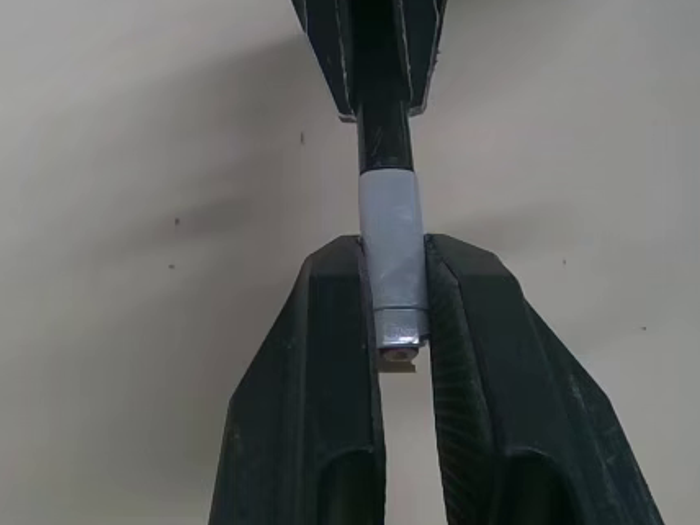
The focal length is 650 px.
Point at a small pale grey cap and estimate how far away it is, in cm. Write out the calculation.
Pixel: (394, 241)
Endpoints: (384, 168), (408, 358)
Span in pixels = sqrt((408 - 384)**2 + (358 - 168)**2) = 192 px
Physical span ~ 2.9 cm
Distance from the camera = focal length * physical span / span in pixels = 650 * 2.9 / 192 = 9.8 cm
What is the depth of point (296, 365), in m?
0.068
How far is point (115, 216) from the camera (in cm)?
21.7
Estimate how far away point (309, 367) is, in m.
0.067
